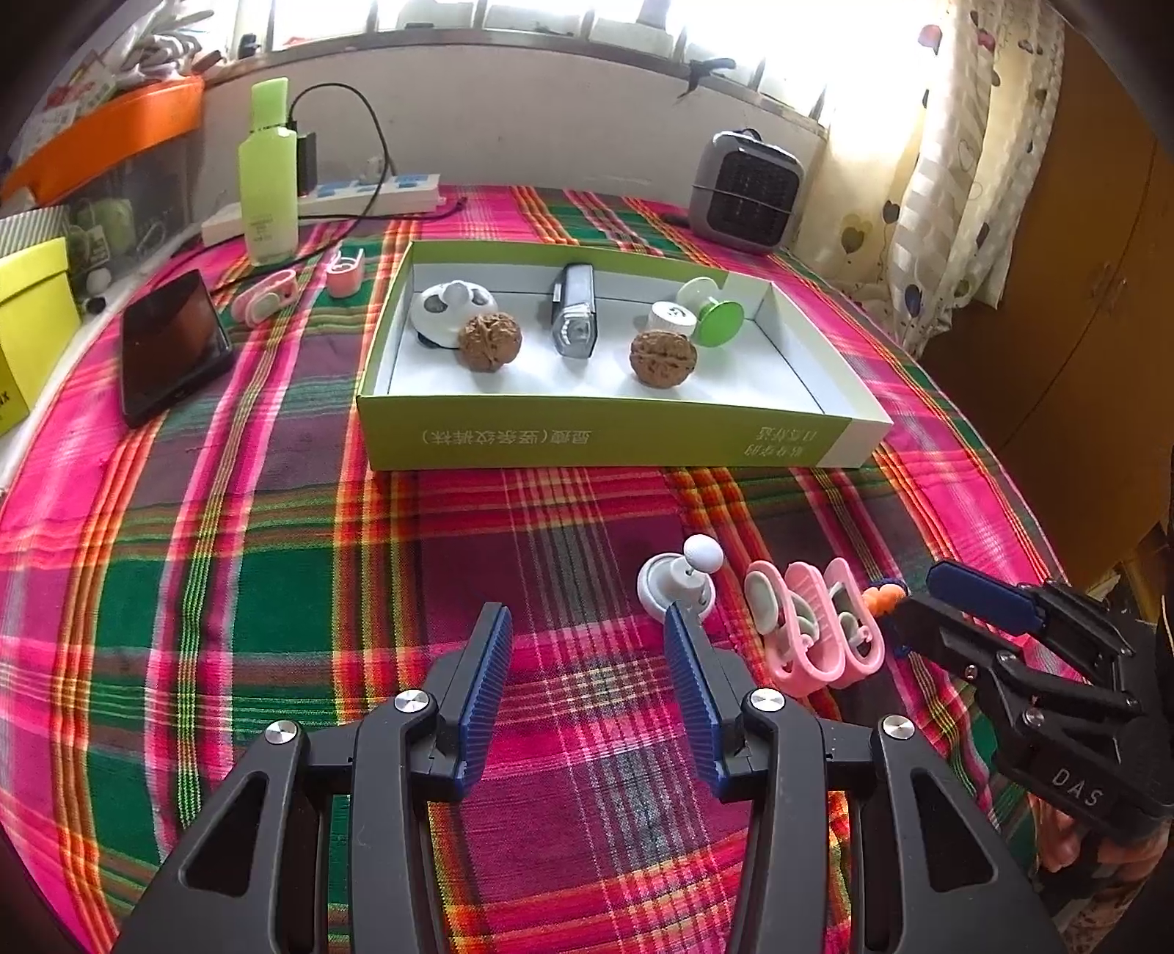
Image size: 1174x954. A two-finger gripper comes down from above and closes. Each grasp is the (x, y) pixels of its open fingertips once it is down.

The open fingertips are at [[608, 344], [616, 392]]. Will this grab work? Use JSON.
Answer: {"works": false, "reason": "slips"}

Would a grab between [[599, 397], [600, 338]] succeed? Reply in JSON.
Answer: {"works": false, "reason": "misses"}

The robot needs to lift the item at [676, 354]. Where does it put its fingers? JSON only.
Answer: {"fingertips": [[598, 382], [714, 373]]}

